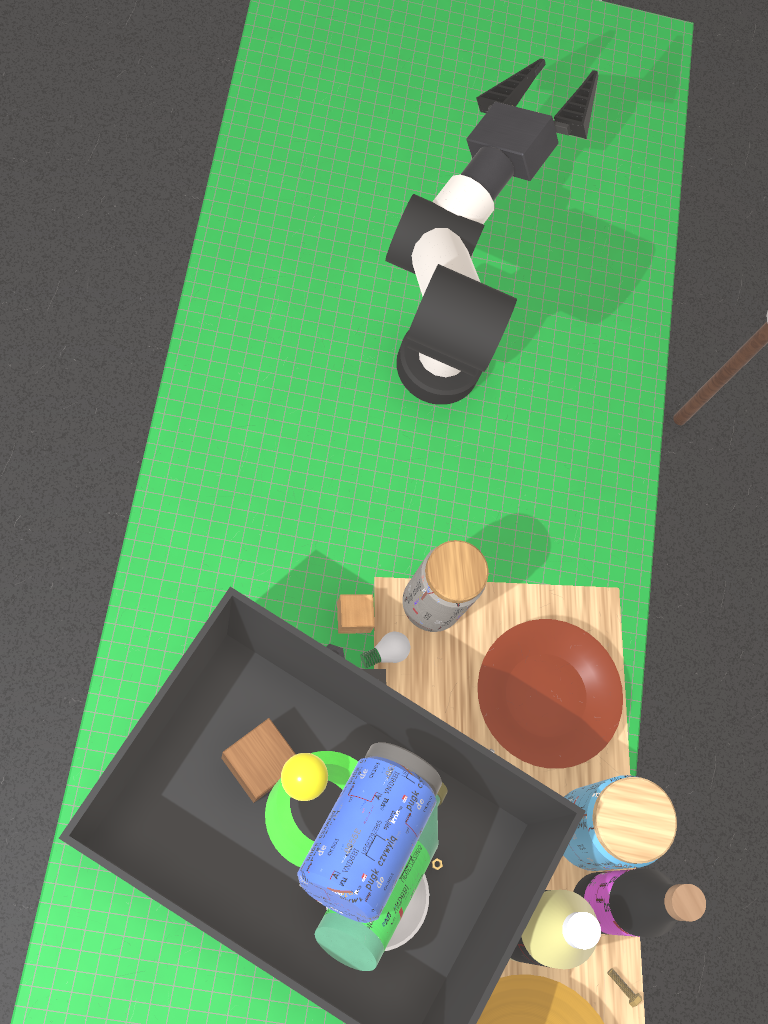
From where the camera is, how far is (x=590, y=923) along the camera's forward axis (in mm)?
1008

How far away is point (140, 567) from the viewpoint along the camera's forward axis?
49.16 inches

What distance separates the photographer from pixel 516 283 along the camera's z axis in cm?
142.6

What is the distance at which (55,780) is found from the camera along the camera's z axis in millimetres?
2062

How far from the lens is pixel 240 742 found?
1.151m

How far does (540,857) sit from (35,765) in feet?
4.040

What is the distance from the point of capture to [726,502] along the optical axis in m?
2.429

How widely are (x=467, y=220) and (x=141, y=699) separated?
59.0 cm

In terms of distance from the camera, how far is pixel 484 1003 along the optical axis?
100.4cm

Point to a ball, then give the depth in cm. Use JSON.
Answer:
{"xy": [304, 776], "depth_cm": 105.8}

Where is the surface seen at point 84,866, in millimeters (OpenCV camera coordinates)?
(-290, 343, 1149)

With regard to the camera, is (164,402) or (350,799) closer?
(350,799)

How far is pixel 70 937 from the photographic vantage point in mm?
1128

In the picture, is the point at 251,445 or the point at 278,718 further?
the point at 251,445

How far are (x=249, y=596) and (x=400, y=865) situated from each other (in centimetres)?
35.5

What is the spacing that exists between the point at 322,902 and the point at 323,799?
0.168 metres

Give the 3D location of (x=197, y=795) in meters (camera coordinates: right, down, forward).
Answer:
(-0.186, 0.282, 1.182)

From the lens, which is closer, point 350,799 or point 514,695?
point 350,799

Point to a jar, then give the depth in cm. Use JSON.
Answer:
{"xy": [621, 824], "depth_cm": 110.1}
